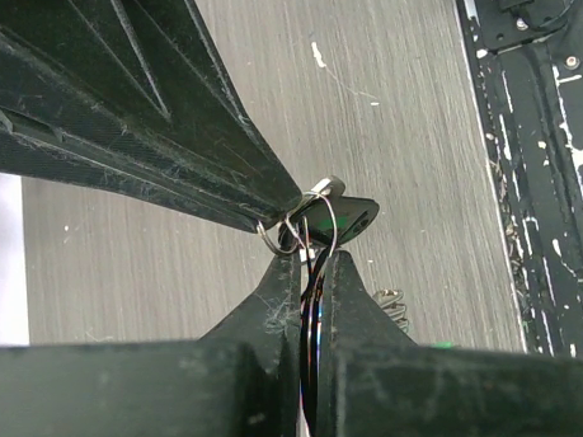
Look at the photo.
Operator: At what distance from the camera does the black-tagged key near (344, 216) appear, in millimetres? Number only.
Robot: 136
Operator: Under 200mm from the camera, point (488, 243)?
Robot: nope
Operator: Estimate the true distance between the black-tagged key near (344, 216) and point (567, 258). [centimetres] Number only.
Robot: 34.1
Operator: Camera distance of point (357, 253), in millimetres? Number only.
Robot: 499
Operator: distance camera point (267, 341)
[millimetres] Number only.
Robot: 81
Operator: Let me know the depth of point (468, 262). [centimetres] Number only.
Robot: 44.2
